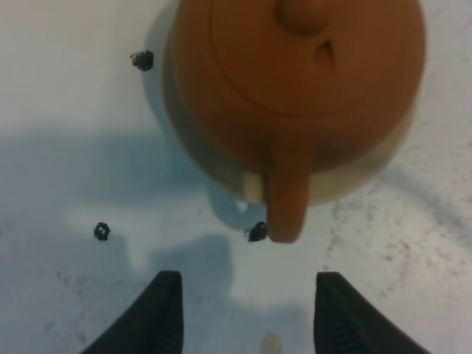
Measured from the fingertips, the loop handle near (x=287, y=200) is 35 millimetres away.
